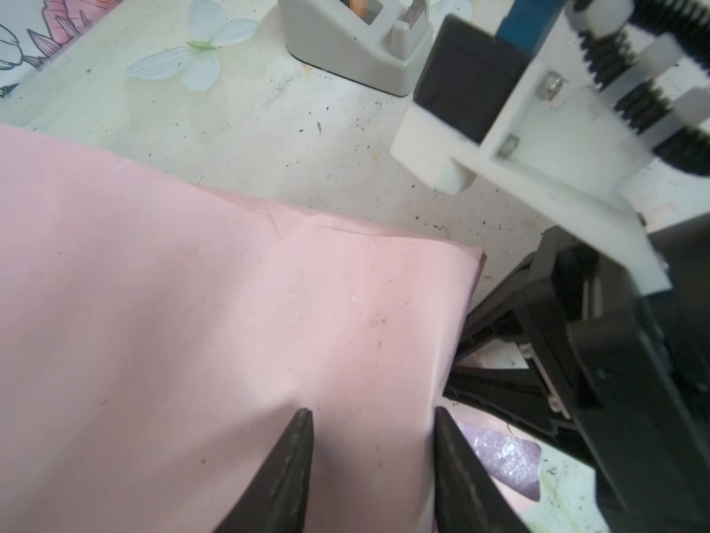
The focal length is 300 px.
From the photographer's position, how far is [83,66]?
283 millimetres

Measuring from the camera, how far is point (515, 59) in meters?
0.08

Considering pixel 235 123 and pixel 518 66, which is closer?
pixel 518 66

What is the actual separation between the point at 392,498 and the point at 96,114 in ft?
1.11

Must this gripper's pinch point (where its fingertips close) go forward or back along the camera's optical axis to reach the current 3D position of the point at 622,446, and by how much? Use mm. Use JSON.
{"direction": "back", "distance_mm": 30}

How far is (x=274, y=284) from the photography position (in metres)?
0.11

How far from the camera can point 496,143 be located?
87 millimetres

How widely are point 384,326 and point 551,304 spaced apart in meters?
0.05

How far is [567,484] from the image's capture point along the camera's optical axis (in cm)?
14.5

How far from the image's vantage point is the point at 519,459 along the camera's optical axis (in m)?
0.15

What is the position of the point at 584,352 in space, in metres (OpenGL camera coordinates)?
(0.050, -0.017, -0.063)

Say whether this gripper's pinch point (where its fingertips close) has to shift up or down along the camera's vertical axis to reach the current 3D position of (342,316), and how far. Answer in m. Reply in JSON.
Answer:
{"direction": "up", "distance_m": 0.032}

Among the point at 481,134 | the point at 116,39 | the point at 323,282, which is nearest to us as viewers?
the point at 481,134

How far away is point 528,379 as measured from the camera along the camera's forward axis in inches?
5.13

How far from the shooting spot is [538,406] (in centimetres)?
11.9

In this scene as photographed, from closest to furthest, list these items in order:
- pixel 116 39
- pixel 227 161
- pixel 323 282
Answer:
pixel 323 282
pixel 227 161
pixel 116 39

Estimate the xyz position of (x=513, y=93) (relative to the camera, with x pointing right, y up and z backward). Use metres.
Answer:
(0.045, 0.046, -0.081)

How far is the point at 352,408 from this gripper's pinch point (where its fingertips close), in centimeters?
0.9

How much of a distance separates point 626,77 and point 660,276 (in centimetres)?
4.9

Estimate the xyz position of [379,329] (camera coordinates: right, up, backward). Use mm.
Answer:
(8, -20, -101)

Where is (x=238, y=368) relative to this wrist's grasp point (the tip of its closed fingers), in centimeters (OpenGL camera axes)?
(-4.4, 1.6, -1.0)

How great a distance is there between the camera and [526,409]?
12.0cm

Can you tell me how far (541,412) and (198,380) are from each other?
0.13 metres

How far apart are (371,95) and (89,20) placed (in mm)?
330

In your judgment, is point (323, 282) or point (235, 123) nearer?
point (323, 282)

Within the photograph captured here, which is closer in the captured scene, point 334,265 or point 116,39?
point 334,265

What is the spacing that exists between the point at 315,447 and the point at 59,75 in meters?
0.38
